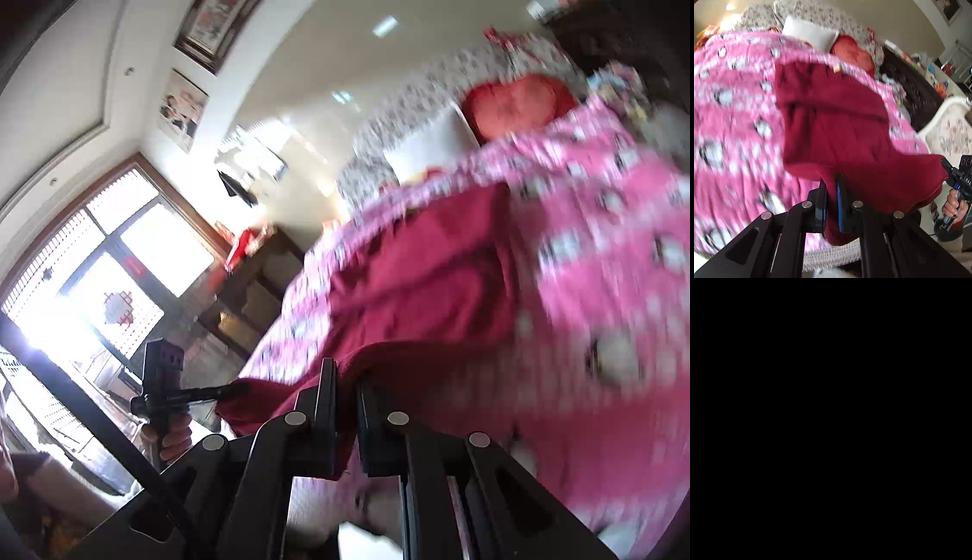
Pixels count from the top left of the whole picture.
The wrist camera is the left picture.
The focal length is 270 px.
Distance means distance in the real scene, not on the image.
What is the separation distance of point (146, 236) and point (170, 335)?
1.101 meters

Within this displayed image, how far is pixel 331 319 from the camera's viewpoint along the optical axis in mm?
504

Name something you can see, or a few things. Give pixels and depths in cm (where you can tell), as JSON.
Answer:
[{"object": "bright window", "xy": [100, 279]}, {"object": "garment", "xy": [422, 279], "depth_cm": 35.7}]

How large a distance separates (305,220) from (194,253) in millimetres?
1439

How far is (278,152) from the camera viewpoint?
1662 mm

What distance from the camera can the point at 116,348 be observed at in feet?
5.882

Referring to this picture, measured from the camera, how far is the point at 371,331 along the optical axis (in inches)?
14.92

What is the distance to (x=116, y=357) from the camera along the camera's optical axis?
176.2cm

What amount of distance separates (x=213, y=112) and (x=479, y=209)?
221.5cm

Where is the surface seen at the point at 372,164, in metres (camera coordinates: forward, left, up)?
(1.146, -0.153, 0.633)

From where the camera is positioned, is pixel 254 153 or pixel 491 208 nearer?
pixel 491 208

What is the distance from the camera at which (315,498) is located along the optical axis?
0.234m

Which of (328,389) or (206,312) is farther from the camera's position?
(206,312)

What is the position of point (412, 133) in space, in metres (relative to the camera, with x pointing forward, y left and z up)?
(0.911, -0.297, 0.673)

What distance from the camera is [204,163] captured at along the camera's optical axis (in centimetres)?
202.7

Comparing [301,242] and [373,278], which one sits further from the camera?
[301,242]

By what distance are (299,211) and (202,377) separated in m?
1.914

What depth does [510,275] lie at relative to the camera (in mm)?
245
